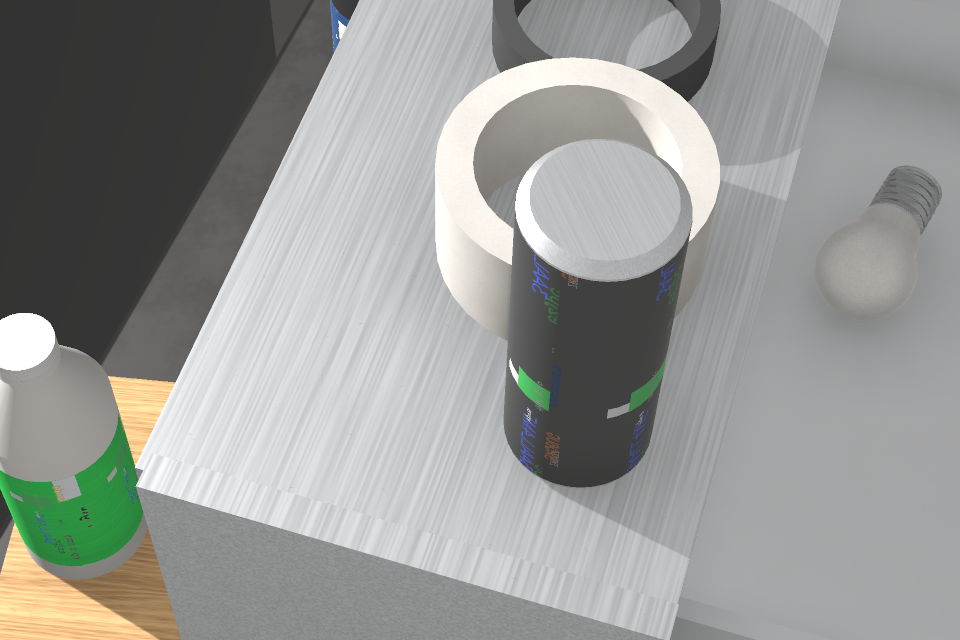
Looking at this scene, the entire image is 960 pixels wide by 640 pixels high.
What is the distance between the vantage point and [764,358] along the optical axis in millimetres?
754

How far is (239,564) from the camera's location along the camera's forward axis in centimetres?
64.9

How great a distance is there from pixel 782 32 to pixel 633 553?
255 mm

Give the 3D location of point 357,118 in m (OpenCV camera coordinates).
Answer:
(-0.049, -0.081, 0.718)

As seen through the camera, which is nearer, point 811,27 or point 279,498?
point 279,498

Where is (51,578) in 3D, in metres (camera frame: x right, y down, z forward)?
(-0.215, 0.130, 0.894)

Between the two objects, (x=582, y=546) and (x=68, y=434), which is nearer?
(x=582, y=546)

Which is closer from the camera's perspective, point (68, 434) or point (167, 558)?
point (167, 558)

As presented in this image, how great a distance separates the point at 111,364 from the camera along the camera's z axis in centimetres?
96.7

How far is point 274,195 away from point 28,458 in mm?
192

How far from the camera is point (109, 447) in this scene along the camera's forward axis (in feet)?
2.698

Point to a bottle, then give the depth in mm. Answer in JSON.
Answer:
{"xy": [64, 454], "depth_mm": 798}

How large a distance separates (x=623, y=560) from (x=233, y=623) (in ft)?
0.573

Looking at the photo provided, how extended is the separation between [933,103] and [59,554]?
1.552ft

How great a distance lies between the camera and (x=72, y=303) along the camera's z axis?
1.679 meters

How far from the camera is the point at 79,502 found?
0.833m

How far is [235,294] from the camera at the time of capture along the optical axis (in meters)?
0.669

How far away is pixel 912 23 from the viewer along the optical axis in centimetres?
80.9
